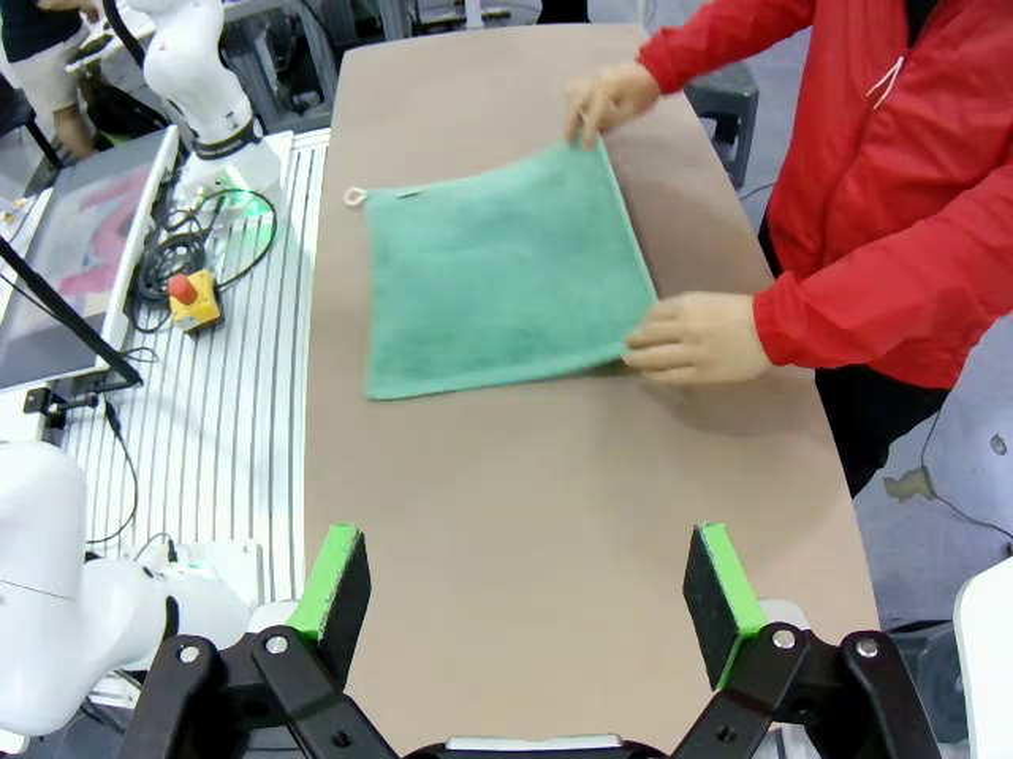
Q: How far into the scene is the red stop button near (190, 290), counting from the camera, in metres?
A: Approx. 0.789 metres.
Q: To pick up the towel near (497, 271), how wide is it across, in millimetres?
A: Approx. 347 millimetres.
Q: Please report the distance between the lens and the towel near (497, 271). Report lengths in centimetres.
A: Approx. 70.5 centimetres.
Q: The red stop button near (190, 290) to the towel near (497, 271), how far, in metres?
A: Approx. 0.489 metres.
